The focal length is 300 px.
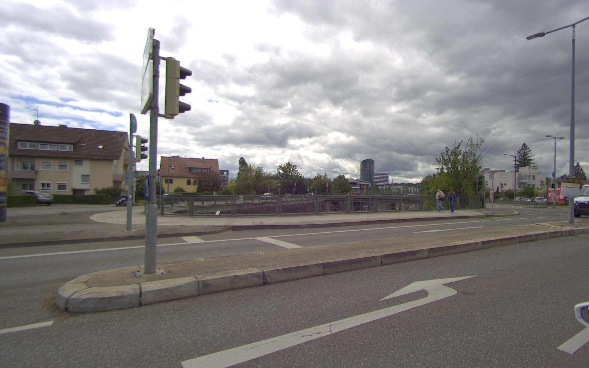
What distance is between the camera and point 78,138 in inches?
1796

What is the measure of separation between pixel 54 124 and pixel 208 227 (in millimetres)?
50244

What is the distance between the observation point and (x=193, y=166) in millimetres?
75473

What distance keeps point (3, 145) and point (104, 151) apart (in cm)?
3624

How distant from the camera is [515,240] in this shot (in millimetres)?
8577

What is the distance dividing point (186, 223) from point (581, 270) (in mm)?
12097

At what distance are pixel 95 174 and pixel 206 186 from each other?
20.0 m

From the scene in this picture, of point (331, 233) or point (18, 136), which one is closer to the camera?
point (331, 233)

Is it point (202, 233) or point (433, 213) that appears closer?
point (202, 233)

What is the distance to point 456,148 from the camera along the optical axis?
28.0 meters

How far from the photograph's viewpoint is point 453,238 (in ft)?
24.9

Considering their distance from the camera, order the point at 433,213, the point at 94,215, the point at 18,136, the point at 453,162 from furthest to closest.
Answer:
the point at 18,136 → the point at 453,162 → the point at 433,213 → the point at 94,215

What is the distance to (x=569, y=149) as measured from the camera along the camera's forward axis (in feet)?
41.6

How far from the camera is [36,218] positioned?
1494 centimetres

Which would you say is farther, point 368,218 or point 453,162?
point 453,162

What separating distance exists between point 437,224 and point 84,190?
47752mm

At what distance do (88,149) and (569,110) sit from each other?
5281 cm

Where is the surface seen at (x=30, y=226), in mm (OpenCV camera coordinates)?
(-10229, 1477, 11605)

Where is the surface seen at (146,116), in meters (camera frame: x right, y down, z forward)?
(-2.20, -0.98, 4.43)

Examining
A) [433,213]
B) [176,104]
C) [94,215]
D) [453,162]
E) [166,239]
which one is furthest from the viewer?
[453,162]

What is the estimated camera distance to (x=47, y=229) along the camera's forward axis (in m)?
10.2

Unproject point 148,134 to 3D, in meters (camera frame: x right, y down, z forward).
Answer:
(-2.19, -0.74, 4.46)

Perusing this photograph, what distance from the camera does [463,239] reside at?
759cm
